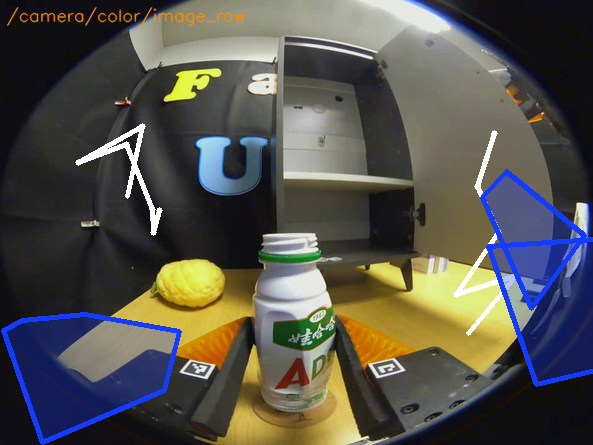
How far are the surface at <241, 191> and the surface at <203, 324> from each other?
Roughly 60.3 cm
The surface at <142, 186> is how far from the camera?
Roughly 66.0 cm
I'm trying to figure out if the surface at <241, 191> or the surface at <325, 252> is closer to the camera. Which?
The surface at <325, 252>
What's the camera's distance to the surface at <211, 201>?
Roughly 75.5 cm
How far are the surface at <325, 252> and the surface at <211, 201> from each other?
Roughly 52.8 cm
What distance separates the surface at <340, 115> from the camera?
Roughly 69.4 cm
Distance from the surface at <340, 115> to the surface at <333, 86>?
Roughly 19.4 cm
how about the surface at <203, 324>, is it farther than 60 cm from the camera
No
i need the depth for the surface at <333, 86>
Roughly 68.5 cm
